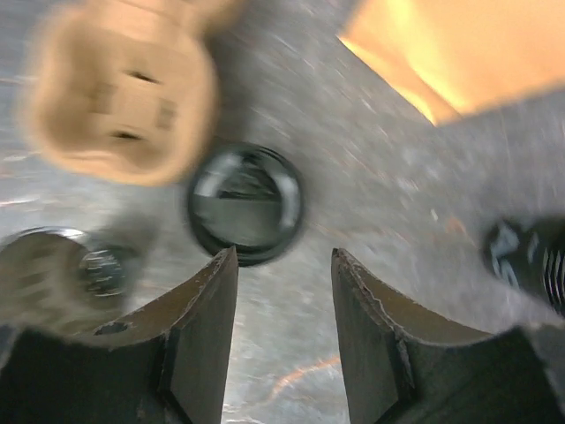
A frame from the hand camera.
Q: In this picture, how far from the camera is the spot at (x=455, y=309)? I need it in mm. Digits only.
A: 352
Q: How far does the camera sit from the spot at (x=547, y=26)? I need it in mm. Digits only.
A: 175
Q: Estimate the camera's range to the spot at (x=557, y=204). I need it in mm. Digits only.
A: 355
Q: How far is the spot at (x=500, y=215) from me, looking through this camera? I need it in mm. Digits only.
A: 350
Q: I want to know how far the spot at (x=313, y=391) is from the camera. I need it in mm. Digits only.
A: 343
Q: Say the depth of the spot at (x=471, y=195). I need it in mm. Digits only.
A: 345
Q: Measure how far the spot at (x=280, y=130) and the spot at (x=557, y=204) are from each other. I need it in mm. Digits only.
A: 271
